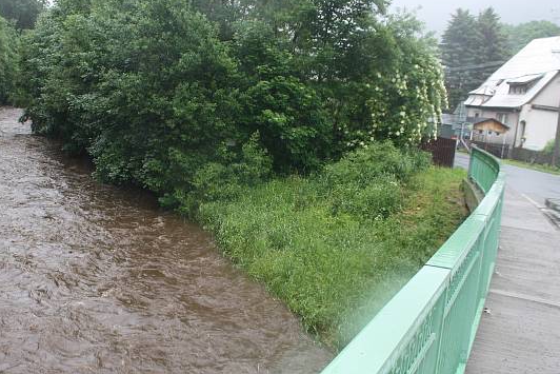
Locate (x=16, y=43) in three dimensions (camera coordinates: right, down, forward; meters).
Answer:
(-23.55, -12.81, 52.02)

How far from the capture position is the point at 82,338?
28.1 feet

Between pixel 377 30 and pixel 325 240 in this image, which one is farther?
pixel 377 30

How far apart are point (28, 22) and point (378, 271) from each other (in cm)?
7525

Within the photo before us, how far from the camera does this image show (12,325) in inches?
346

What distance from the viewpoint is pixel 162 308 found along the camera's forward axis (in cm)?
1007

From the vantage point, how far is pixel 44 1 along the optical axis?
73278mm

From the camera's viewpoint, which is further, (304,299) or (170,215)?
(170,215)

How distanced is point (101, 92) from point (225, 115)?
5.54 metres

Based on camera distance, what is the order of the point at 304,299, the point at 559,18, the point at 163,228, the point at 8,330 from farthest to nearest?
1. the point at 559,18
2. the point at 163,228
3. the point at 304,299
4. the point at 8,330

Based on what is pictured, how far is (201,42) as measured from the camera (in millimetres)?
16735

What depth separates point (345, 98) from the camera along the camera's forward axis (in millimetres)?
19633

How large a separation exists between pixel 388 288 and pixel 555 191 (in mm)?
15023

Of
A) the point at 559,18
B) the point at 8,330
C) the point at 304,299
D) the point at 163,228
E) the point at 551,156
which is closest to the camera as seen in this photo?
the point at 8,330

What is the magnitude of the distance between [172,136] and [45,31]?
19.0m

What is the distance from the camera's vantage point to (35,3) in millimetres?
73661

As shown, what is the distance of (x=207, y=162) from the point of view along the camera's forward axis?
17.2 m

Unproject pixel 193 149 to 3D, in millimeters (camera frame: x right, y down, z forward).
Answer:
(-2569, -1117, 17446)

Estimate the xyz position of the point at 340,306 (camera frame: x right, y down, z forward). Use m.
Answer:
(0.99, 1.96, 9.77)

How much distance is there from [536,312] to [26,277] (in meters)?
8.72

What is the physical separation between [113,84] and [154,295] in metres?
9.12

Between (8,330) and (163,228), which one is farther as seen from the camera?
(163,228)

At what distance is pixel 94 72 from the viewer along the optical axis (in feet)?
70.8
